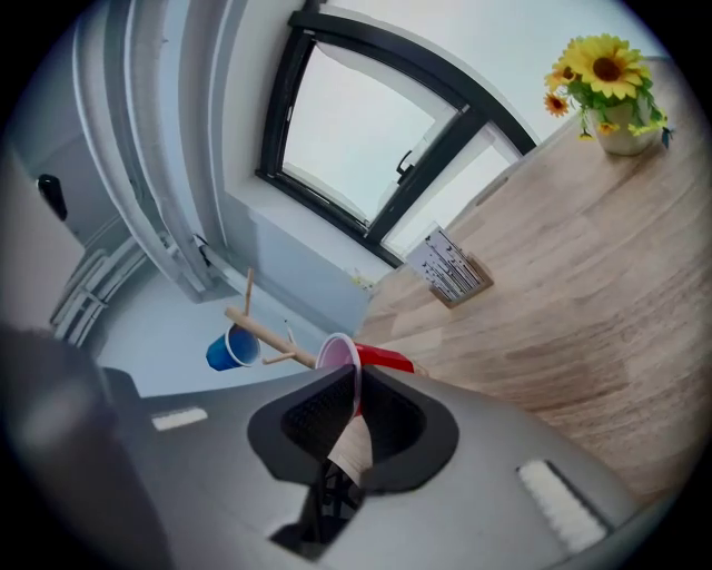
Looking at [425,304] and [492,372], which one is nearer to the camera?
[492,372]

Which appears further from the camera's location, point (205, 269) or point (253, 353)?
point (205, 269)

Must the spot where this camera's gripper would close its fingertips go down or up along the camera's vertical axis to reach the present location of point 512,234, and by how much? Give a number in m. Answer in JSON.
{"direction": "up", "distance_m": 0.142}

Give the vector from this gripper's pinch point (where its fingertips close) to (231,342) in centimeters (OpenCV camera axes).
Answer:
(-17.7, 3.4, 9.7)

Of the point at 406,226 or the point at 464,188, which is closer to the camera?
the point at 464,188

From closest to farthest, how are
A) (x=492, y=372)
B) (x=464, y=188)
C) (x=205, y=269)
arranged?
(x=492, y=372), (x=464, y=188), (x=205, y=269)

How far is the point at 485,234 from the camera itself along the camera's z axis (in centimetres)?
31.7

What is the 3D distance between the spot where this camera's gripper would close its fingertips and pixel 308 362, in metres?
0.17

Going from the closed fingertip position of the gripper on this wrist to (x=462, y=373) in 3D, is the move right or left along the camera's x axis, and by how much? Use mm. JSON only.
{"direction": "right", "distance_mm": 157}

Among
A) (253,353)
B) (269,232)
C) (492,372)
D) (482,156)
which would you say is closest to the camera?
(492,372)

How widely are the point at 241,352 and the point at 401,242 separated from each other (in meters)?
0.98

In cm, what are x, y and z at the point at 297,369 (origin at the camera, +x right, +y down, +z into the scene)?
(-58.6, 83.8, 146.7)

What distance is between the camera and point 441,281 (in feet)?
0.97

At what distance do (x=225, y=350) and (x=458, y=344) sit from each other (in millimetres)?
357

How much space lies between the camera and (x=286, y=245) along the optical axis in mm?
927

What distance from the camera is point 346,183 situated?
87.9 cm

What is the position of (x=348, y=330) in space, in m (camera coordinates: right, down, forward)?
(-0.089, 0.445, 1.525)

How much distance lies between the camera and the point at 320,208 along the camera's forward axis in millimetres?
972

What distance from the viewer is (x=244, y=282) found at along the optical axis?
1.18 metres

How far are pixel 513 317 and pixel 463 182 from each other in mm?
731

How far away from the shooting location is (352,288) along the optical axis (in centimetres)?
100.0

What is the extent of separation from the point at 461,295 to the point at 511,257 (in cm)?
11.1

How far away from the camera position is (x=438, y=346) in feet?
0.91

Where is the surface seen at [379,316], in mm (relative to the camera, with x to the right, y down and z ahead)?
(79, 126, 602)

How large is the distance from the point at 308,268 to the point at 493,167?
3.606 feet

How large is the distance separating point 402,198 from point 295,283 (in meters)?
0.95

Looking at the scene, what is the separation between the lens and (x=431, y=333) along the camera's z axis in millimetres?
318
